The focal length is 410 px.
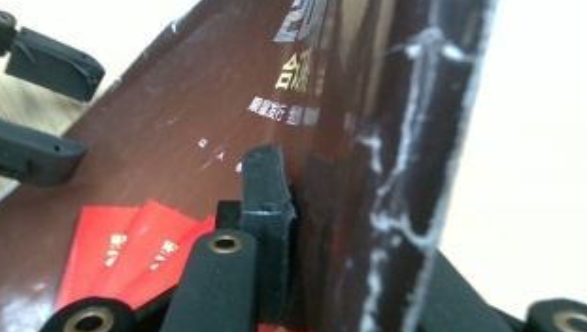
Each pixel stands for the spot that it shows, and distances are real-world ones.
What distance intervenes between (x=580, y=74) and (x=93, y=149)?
0.230 m

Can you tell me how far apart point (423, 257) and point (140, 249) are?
5.38 inches

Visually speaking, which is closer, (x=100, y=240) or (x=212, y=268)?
(x=212, y=268)

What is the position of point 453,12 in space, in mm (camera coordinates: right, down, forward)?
(15, -14, 38)

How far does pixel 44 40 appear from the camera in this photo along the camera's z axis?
174mm

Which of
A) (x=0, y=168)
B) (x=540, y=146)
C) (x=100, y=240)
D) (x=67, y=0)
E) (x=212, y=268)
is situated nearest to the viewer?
(x=212, y=268)

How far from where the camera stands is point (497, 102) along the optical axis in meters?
0.195

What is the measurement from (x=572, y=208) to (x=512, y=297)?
1.79 inches

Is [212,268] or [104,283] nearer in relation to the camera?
[212,268]

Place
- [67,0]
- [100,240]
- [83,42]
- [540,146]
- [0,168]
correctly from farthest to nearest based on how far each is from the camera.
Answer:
[67,0], [83,42], [540,146], [100,240], [0,168]

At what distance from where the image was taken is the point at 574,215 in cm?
16.6

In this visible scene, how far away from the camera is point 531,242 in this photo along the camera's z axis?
6.33 inches

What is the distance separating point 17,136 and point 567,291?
199 millimetres

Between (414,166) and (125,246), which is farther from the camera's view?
(125,246)

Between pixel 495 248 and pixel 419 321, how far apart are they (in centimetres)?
11.9

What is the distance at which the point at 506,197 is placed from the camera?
6.72 inches

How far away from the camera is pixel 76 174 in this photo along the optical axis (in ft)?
0.584

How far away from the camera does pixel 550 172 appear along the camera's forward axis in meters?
0.176

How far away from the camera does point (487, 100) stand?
7.70 inches

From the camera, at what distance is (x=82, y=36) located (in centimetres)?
23.1

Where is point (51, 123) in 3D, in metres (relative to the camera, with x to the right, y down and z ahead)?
(-0.125, -0.022, 0.200)

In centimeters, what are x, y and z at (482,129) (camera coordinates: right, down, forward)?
(8.2, -1.6, 18.8)

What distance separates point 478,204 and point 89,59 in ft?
0.600
